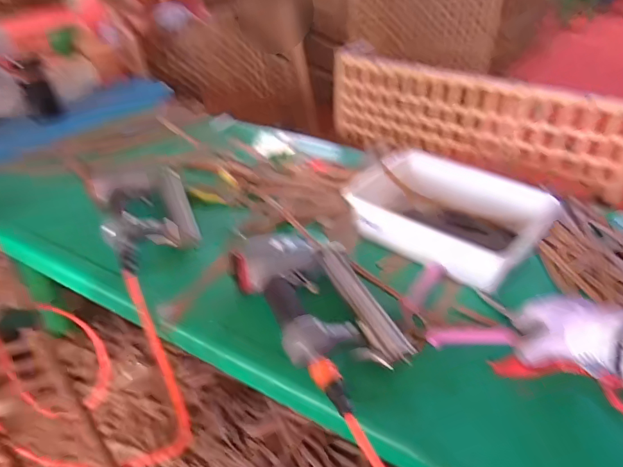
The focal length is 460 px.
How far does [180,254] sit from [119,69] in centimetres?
105.6

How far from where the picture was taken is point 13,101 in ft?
3.60

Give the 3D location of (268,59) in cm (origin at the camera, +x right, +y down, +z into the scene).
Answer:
(-16.9, -68.0, 179.0)

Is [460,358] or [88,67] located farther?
[88,67]

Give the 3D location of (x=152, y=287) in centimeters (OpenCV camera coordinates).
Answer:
(-22.1, 7.5, 63.3)

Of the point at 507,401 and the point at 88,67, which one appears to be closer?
the point at 507,401

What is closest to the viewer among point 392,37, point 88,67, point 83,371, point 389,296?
point 389,296

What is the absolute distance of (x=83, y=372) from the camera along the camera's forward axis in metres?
1.05

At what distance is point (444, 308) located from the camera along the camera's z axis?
1.997 feet

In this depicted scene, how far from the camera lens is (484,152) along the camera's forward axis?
95.0 cm

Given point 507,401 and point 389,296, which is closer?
point 507,401

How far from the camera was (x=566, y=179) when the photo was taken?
86.5cm

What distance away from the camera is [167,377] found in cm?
59.5

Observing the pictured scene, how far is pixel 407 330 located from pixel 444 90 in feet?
1.90

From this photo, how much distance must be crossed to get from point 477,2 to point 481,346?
5.605 ft

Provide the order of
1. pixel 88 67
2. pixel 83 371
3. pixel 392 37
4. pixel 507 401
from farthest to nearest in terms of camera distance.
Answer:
1. pixel 392 37
2. pixel 88 67
3. pixel 83 371
4. pixel 507 401

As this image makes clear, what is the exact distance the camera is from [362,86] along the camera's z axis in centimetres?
105.6

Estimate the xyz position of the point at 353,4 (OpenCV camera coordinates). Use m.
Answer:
(0.164, -0.900, 1.793)

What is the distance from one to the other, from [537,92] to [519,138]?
0.09m

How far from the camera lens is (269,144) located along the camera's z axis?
98.1cm

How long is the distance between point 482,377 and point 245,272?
1.019ft

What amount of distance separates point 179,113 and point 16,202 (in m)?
0.40

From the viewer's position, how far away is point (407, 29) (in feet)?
6.08
